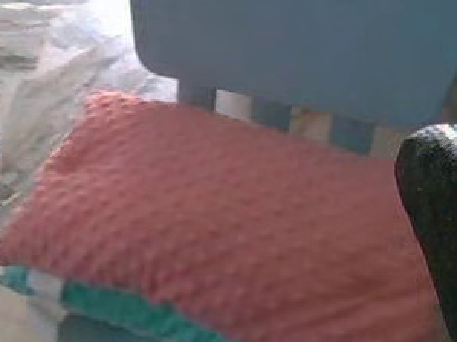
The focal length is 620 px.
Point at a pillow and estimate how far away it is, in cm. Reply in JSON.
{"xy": [240, 248], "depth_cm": 54.5}
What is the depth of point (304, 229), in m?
0.548
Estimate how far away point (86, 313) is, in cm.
64.6
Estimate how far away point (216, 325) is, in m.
0.547
